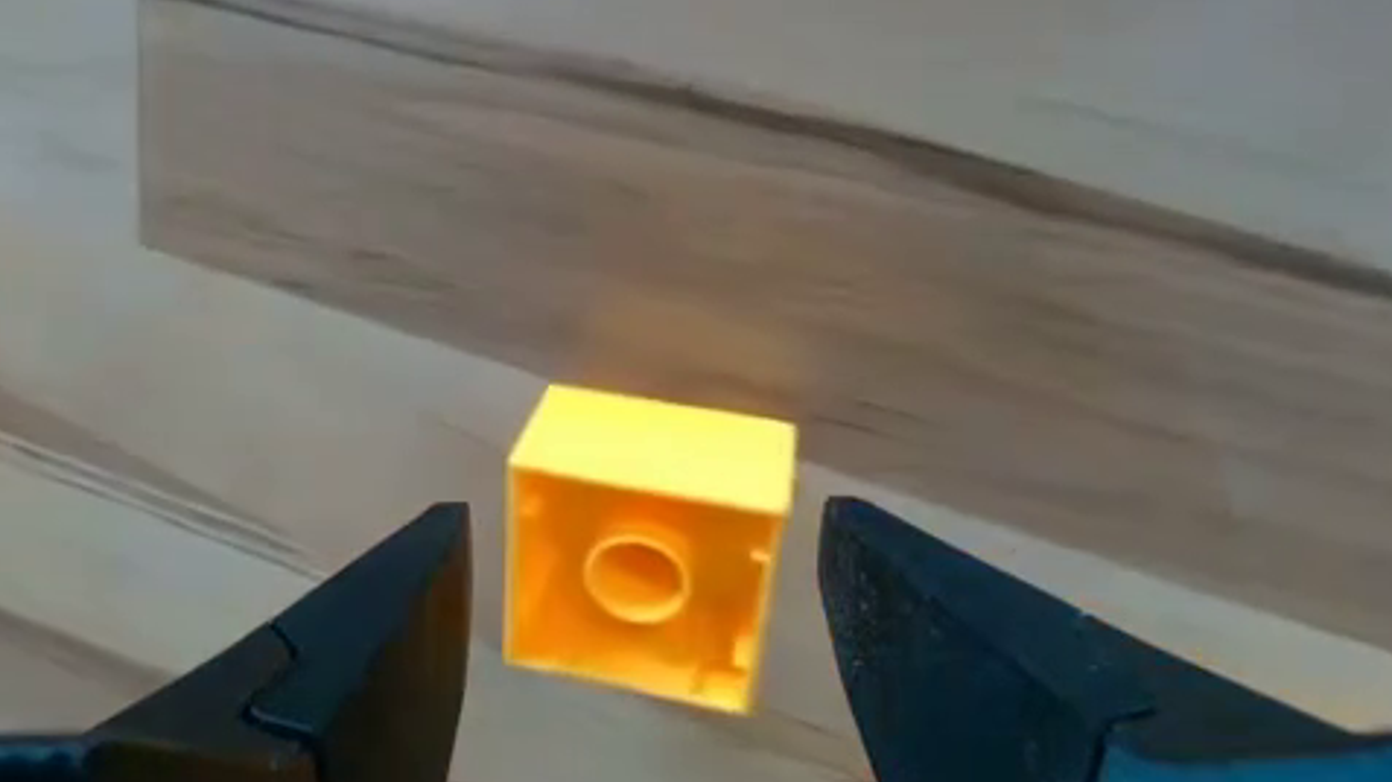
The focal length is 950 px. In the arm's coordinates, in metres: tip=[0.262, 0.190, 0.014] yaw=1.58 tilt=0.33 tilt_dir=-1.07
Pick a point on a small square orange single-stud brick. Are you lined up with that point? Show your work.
Small square orange single-stud brick: pixel (649, 479)
Where the gripper would land: (662, 534)
Offset right in the image ≈ -0.002 m
Offset up in the image ≈ 0.006 m
Image right, in the arm's axes = (cos(yaw), sin(yaw)) = (cos(1.58), sin(1.58)) = (-0.009, 1.000)
Image up, in the arm's axes = (-sin(yaw), cos(yaw)) = (-1.000, -0.009)
Move = offset right × image right + offset up × image up = -0.002 × (-0.009, 1.000) + 0.006 × (-1.000, -0.009) = (-0.006, -0.002) m
Goal = tip + move = (0.262, 0.190) + (-0.006, -0.002) = (0.256, 0.188) m
Distance to move = √((-0.006)² + (-0.002)²) = 0.006 m
Lined up (within 0.02 m)? 0.006 < 0.02, so yes
